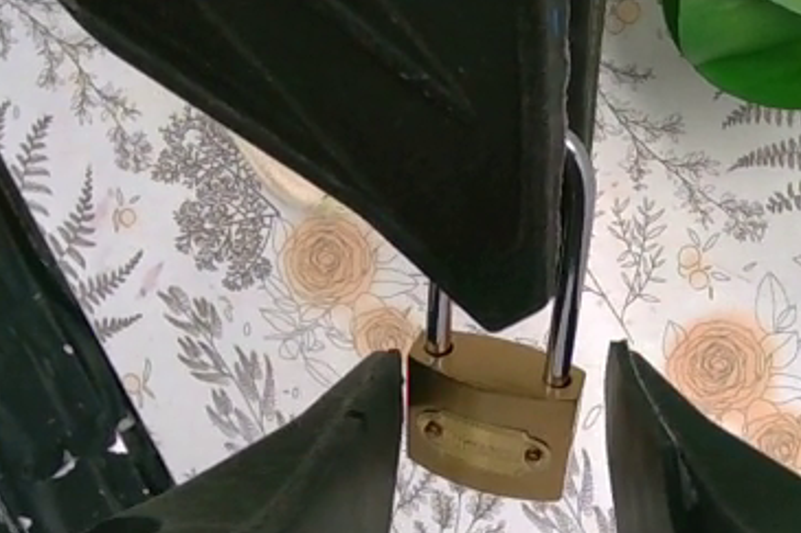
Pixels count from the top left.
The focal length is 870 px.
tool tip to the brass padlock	0.009 m.
